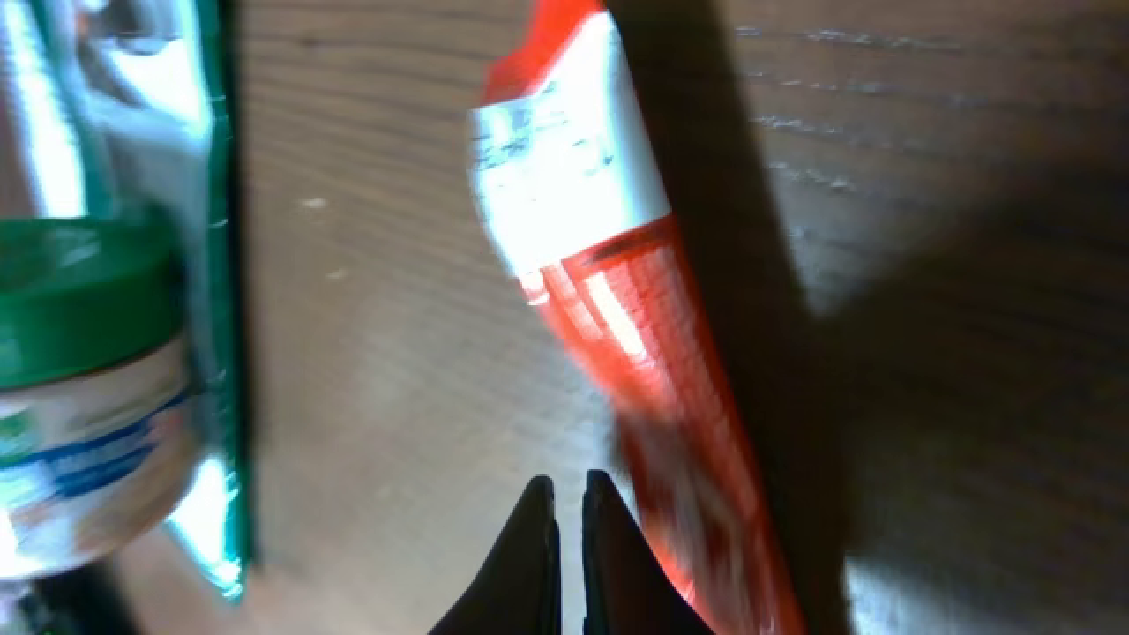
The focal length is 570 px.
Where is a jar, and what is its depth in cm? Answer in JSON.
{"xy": [99, 447], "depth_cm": 15.0}
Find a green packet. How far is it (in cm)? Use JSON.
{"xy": [131, 52], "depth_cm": 14.7}
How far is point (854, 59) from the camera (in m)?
0.068
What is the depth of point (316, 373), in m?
0.157
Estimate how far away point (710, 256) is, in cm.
8.4
